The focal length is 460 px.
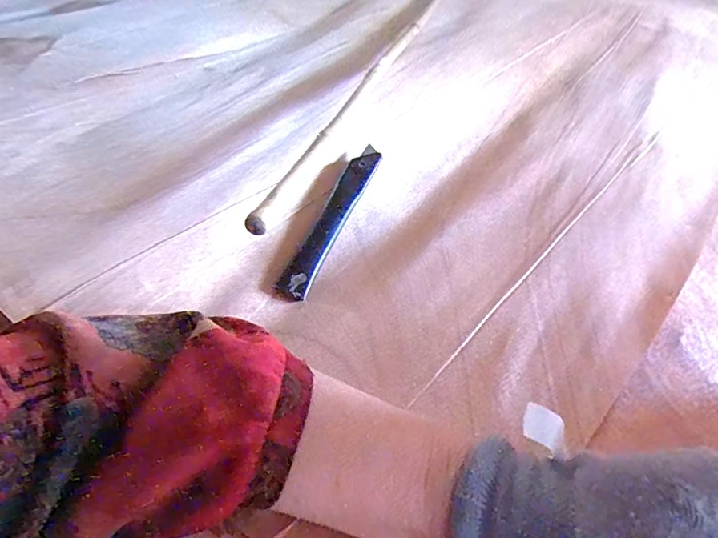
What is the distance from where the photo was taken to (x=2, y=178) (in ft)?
1.141

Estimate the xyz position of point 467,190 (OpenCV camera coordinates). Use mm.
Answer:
(95, -68, 399)

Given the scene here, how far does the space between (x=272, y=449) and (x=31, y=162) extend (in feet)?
1.085

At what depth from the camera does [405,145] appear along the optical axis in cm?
43.1

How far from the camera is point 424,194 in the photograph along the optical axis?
404 mm

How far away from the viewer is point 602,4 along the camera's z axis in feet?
2.284

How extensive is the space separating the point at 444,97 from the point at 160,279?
34.5cm

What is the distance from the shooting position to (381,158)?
0.412 meters

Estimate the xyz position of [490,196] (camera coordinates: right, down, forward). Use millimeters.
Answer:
(112, -61, 386)

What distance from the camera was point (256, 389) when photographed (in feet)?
0.641

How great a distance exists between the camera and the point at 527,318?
0.940 ft

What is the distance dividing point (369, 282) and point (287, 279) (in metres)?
0.060

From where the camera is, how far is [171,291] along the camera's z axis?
314 mm

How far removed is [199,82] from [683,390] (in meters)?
0.506

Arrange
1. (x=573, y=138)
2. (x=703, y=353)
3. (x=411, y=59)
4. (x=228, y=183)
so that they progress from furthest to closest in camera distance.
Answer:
(x=411, y=59)
(x=573, y=138)
(x=228, y=183)
(x=703, y=353)

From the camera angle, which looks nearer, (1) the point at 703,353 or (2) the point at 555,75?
(1) the point at 703,353

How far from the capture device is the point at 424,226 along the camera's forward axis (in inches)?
14.71

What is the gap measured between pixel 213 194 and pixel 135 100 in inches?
6.78

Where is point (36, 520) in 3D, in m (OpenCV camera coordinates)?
(-0.128, 0.100, 0.181)

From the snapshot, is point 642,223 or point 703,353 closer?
point 703,353

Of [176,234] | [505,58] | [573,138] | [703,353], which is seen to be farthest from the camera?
[505,58]

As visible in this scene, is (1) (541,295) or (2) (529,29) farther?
(2) (529,29)

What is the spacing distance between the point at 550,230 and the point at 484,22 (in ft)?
1.385
